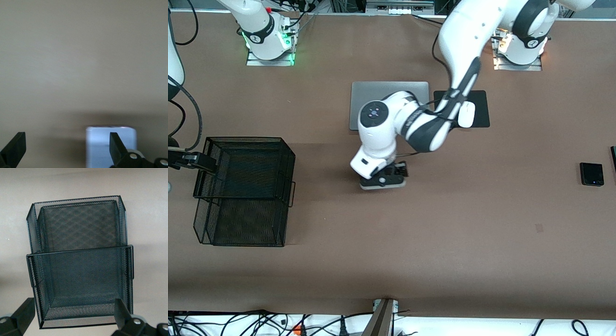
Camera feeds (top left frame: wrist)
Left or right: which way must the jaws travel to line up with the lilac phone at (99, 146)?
Right, no doubt.
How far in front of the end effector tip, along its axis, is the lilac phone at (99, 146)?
Close to 3.2 centimetres.
